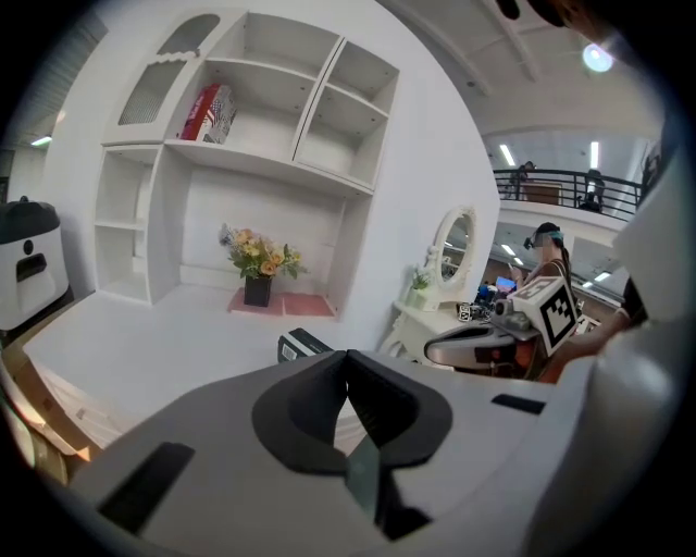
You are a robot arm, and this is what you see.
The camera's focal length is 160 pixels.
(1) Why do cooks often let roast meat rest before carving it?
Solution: Resting helps the meat hold on to its juices when it is cut.
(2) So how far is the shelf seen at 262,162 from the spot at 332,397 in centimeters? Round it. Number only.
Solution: 60
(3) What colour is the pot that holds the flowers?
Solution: The flower pot is black.
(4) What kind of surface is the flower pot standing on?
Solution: A white desk with shelving above
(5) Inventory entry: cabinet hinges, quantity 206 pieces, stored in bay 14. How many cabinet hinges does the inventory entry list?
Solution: The entry lists 206 pieces.
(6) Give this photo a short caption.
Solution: Gripper facing a desk with flowers
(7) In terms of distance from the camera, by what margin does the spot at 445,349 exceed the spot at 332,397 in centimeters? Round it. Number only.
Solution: 7
